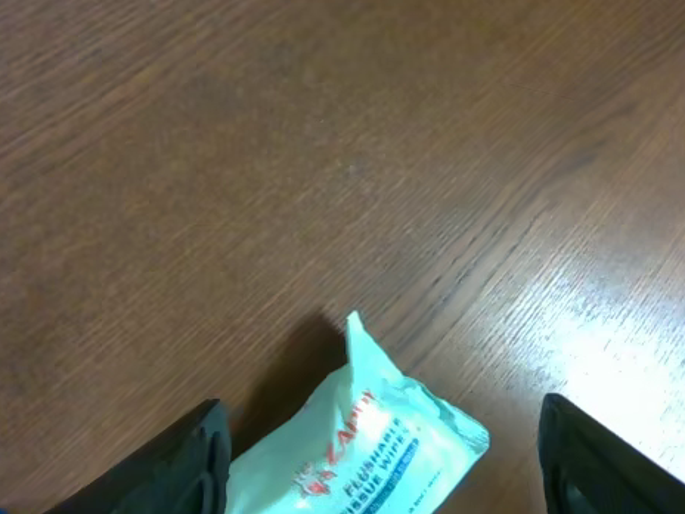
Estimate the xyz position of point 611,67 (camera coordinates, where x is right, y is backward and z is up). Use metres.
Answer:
(0.170, -0.285, 0.120)

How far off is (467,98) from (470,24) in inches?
1.87

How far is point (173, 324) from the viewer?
205mm

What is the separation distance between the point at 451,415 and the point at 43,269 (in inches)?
6.99

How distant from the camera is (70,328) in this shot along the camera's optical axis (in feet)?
0.65

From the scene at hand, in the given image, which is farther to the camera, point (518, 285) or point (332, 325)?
point (518, 285)

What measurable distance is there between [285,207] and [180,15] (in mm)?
104

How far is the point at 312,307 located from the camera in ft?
0.72

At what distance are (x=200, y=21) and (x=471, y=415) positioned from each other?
228 millimetres

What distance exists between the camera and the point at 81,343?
19.7 cm

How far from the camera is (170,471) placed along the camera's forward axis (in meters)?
0.07

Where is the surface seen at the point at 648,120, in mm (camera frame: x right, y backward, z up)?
(194, -284, 87)

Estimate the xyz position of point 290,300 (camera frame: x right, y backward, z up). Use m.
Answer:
(-0.023, -0.217, -0.019)

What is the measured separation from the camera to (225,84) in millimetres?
230

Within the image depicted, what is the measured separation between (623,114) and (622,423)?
0.601 feet

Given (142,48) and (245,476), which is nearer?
(245,476)

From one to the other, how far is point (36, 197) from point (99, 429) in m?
0.10

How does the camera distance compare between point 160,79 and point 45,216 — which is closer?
point 45,216

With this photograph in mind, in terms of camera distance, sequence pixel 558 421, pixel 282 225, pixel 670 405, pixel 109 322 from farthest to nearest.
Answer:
1. pixel 670 405
2. pixel 282 225
3. pixel 109 322
4. pixel 558 421

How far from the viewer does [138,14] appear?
0.23 m

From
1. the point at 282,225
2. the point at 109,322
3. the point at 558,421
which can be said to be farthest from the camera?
the point at 282,225

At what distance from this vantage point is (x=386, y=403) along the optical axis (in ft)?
0.60

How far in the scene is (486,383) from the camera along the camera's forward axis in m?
0.23
